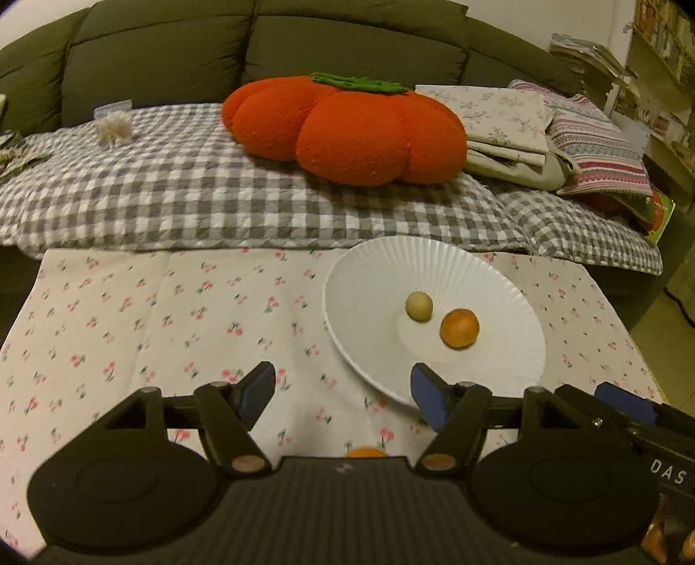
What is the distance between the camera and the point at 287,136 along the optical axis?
12.89 inches

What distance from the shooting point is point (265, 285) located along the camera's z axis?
31.0 centimetres

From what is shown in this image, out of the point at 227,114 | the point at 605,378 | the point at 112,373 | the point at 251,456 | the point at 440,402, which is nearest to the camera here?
the point at 251,456

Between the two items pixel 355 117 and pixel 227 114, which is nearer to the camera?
pixel 355 117

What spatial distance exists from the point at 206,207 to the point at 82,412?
9.77 inches

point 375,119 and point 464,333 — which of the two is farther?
point 375,119

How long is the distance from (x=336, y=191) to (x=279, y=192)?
7.1cm

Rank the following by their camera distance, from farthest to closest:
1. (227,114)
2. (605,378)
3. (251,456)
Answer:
(227,114) → (605,378) → (251,456)

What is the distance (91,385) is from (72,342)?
0.059 m

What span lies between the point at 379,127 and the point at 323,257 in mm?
162

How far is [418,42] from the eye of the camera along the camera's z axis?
646mm

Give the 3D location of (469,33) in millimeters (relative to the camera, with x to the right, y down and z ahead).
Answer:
(370, -760, 666)

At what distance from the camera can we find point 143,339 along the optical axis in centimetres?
24.6

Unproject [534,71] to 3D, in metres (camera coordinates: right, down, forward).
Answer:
(0.612, -0.709, 0.722)

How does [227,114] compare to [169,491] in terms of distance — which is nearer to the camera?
[169,491]

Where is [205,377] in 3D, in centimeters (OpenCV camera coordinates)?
(-11.0, 6.8, 23.5)

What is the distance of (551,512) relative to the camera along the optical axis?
3.9cm

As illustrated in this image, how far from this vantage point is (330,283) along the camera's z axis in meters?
0.276

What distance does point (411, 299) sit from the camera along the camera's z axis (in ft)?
0.991

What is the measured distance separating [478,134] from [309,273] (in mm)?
445

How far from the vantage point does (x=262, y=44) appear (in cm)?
63.0

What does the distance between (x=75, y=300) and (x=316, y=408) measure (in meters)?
0.276

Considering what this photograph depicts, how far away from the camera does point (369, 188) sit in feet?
1.298
